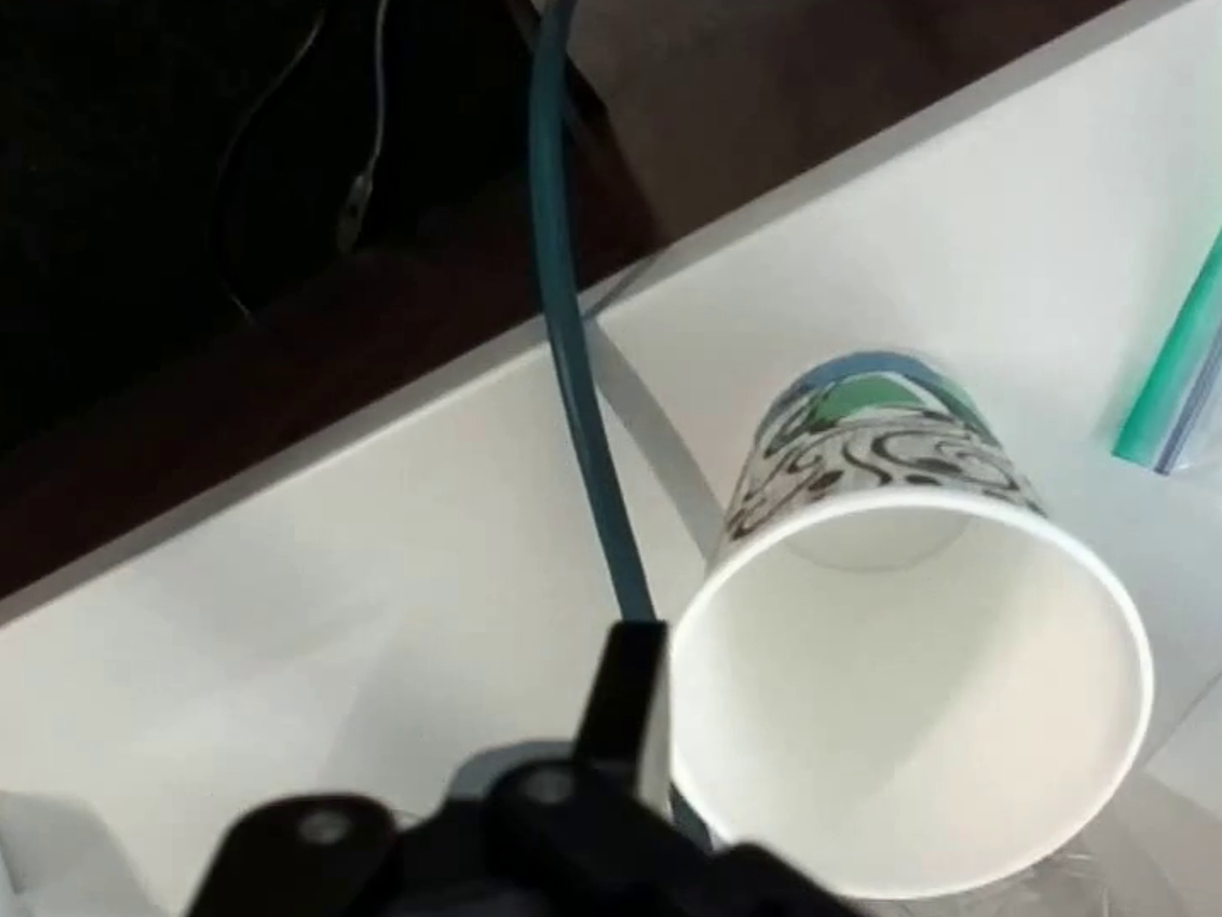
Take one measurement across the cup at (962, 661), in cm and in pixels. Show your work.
True size ≈ 8.2 cm
Edges: (713, 558), (1143, 736)
Size in pixels = sqrt((1143 - 713)^2 + (736 - 558)^2) = 465 px
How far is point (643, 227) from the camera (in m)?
1.12
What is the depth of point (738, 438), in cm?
31.7
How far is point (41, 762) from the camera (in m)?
0.37
